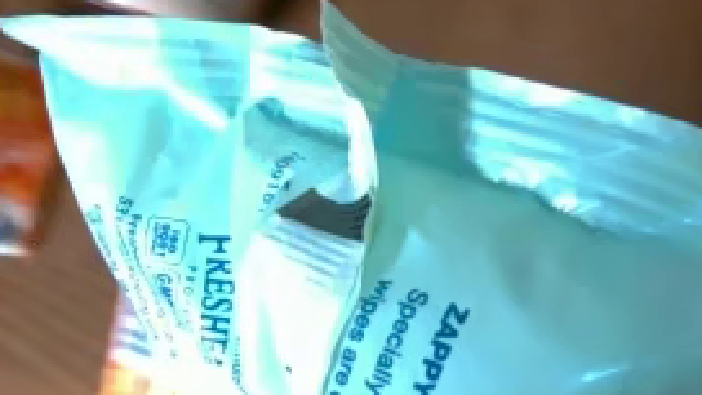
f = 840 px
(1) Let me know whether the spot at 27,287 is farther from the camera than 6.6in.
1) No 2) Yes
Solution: 2
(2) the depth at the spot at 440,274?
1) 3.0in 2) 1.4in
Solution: 1
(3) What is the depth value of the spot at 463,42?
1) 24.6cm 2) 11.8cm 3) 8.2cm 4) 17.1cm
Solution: 1
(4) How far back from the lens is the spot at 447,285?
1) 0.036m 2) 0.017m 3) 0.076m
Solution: 3
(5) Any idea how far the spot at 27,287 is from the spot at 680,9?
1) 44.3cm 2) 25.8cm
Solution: 2
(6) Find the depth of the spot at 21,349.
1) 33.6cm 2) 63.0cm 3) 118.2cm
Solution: 1
